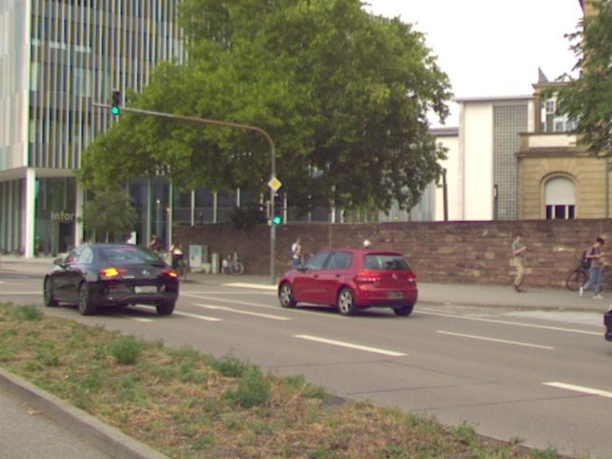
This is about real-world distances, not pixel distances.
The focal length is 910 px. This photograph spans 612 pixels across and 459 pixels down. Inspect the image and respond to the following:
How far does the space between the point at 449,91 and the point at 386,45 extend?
5.01m

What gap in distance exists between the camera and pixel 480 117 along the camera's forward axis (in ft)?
236

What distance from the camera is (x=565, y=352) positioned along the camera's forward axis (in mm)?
13903

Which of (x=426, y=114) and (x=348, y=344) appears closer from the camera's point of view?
(x=348, y=344)

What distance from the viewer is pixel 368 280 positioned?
19151 millimetres

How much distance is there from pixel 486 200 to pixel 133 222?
28.0 m

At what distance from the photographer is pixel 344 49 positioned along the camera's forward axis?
4029cm

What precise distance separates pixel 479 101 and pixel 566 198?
27.3 m

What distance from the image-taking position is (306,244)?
39.2m

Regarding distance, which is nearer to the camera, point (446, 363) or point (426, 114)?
point (446, 363)

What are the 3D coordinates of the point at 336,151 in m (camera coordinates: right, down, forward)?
(1.59, -3.89, 46.28)

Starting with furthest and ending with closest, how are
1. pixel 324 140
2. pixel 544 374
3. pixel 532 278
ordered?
pixel 324 140, pixel 532 278, pixel 544 374

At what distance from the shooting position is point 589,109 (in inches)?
951

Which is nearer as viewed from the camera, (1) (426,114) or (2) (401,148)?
(1) (426,114)

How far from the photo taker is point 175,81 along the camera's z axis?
126 ft

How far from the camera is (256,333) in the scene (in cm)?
1578

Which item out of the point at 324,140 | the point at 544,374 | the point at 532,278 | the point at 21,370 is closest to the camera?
the point at 21,370

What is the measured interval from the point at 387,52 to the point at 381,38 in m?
0.83

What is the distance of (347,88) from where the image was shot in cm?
3805

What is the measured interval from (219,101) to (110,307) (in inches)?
737

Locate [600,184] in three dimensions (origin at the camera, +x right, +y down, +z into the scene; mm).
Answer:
(14715, -2224, 44284)

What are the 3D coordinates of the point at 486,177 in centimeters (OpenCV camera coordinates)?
(1450, -401, 7162)

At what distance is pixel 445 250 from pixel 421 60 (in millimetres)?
11998
